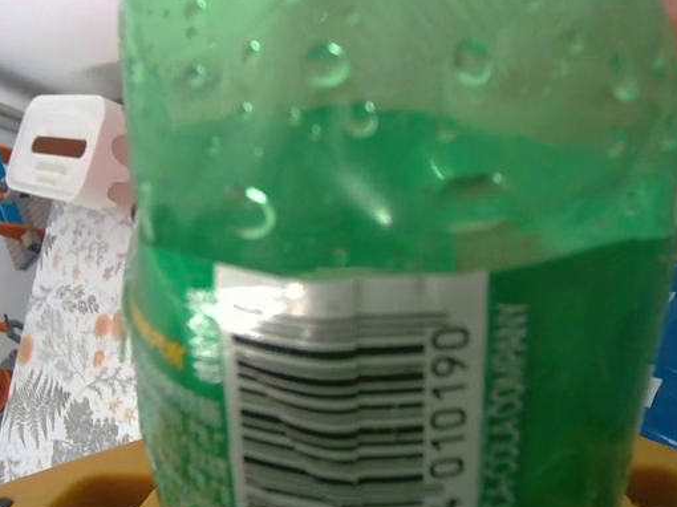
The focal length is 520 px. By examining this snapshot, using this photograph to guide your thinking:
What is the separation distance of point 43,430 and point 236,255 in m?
0.767

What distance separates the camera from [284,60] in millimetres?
58

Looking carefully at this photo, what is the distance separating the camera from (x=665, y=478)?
2.62 inches

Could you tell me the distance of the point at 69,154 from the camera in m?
0.616

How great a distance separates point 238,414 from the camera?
5.2 centimetres

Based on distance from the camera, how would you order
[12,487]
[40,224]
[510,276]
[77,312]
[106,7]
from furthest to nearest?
1. [40,224]
2. [77,312]
3. [106,7]
4. [12,487]
5. [510,276]

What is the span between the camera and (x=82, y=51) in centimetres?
70.0

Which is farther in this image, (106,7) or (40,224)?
(40,224)

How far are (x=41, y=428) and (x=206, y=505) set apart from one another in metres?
0.757

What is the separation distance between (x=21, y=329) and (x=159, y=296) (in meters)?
0.926

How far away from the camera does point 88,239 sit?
0.718m

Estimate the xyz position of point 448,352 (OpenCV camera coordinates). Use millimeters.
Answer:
(10, 9, 49)

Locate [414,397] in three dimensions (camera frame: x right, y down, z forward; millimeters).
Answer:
(7, 14, 49)

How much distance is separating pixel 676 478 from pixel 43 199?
0.960 m

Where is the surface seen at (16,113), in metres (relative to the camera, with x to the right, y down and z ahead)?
(-0.489, -0.214, 0.822)

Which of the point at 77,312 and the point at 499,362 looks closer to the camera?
the point at 499,362

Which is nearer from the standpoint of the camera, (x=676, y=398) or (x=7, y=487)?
(x=7, y=487)

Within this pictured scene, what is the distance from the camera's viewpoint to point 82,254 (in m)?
0.719

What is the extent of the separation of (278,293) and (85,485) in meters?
0.044

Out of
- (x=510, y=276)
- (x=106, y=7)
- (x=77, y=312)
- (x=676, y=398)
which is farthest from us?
(x=77, y=312)

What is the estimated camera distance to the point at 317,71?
0.189ft

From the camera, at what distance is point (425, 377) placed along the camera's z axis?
0.162 ft

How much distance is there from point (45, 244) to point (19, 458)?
0.948 ft
